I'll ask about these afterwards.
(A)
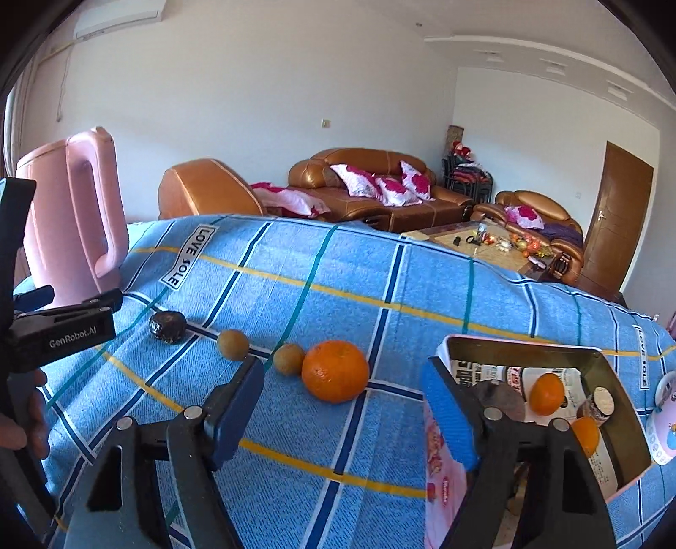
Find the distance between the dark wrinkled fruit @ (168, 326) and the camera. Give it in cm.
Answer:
18.9
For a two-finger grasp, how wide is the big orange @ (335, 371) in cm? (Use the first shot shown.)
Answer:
4.7
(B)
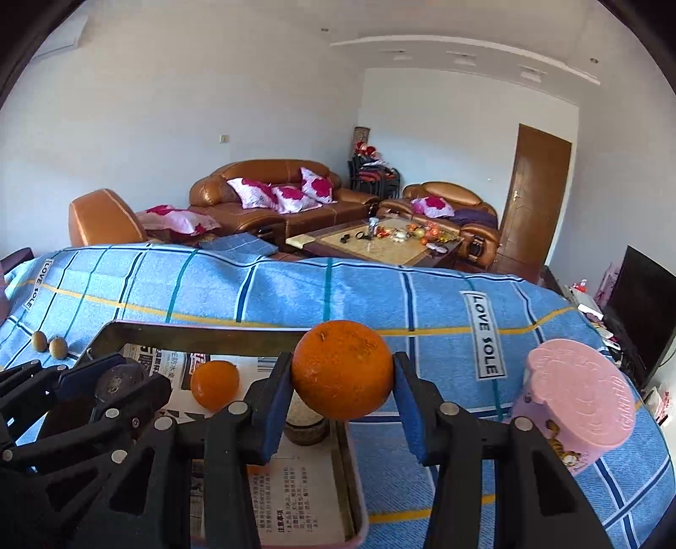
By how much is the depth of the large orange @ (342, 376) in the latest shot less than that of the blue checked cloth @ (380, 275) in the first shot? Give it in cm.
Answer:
15.3
